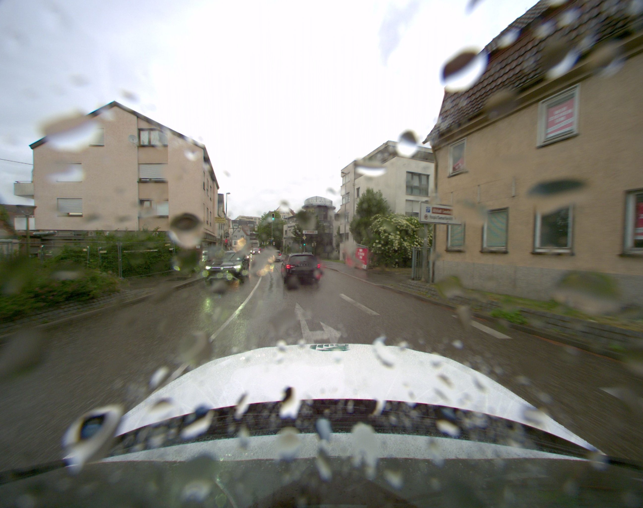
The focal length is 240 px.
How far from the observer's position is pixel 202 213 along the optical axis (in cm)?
1846

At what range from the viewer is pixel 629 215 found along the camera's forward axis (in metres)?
5.68

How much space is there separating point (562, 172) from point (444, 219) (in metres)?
3.30

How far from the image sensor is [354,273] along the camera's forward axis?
16.1 metres

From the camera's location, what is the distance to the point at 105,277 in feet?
23.6

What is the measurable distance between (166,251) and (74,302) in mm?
9727

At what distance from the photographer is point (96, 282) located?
22.6 feet

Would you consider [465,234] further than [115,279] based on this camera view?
Yes

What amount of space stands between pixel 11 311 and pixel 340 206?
35.0 m

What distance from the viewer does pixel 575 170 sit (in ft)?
21.3

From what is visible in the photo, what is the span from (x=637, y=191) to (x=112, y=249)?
69.1 ft

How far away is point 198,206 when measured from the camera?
18.4 metres

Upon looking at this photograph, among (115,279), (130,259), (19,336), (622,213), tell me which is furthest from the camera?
(130,259)

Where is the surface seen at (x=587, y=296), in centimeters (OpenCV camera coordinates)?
(678, 113, 625)

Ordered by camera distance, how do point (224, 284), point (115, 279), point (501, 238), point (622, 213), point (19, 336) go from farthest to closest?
point (224, 284), point (501, 238), point (115, 279), point (622, 213), point (19, 336)

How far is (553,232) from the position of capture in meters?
7.91

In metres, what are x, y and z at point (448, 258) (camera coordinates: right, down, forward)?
(5.31, 0.25, 10.43)

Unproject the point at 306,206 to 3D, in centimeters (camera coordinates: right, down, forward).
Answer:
(-501, -1172, 6179)

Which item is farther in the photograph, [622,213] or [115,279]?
[115,279]

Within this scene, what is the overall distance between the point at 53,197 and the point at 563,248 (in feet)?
102

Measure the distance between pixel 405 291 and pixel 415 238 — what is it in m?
13.8

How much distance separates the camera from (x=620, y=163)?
573 cm
